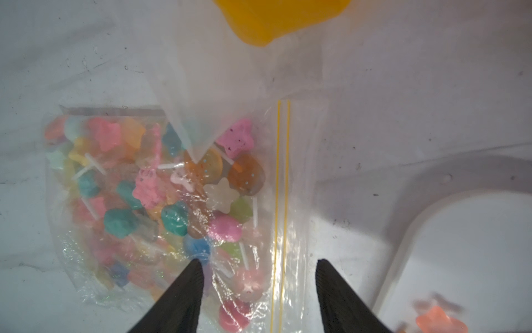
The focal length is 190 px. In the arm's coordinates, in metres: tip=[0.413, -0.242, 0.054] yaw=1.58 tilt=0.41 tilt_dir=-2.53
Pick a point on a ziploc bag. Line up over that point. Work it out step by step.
Ziploc bag: at (296, 173)
Spot straight below the gripper: (273, 237)
Error right in the picture ≈ 0.014 m
Error up in the picture ≈ 0.042 m
Picture right, in the arm's axes = (cos(yaw), sin(yaw)) = (cos(1.58), sin(1.58)) = (-0.009, 1.000)
Picture up, in the arm's axes = (-sin(yaw), cos(yaw)) = (-1.000, -0.009)
Move = error right × picture right + error up × picture up = 0.014 × (-0.009, 1.000) + 0.042 × (-1.000, -0.009) = (-0.042, 0.014) m
Target = tip + move = (0.413, -0.242) + (-0.042, 0.014) = (0.371, -0.228) m
Length of the move = √((-0.042)² + 0.014²) = 0.044 m
Lined up before moving (within 0.02 m)? 0.044 ≥ 0.02, so no
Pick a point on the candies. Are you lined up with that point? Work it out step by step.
Candies: at (172, 219)
Spot straight below the gripper: (273, 237)
Error right in the picture ≈ -0.067 m
Error up in the picture ≈ 0.011 m
Picture right, in the arm's axes = (cos(yaw), sin(yaw)) = (cos(1.58), sin(1.58)) = (-0.009, 1.000)
Picture up, in the arm's axes = (-sin(yaw), cos(yaw)) = (-1.000, -0.009)
Move = error right × picture right + error up × picture up = -0.067 × (-0.009, 1.000) + 0.011 × (-1.000, -0.009) = (-0.010, -0.067) m
Target = tip + move = (0.413, -0.242) + (-0.010, -0.067) = (0.403, -0.309) m
Length of the move = √((-0.010)² + (-0.067)²) = 0.068 m
Lined up (within 0.02 m)? 0.068 ≥ 0.02, so no
